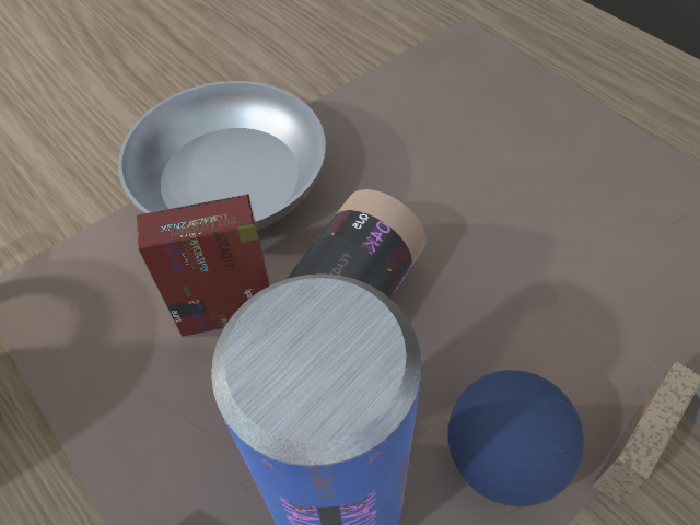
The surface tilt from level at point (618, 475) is 90 deg.
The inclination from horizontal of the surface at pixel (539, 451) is 34 deg.
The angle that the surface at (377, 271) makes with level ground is 45 deg.
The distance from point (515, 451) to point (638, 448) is 5.0 cm.
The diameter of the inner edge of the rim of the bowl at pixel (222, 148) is 10.8 cm.
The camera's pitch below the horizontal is 55 deg.
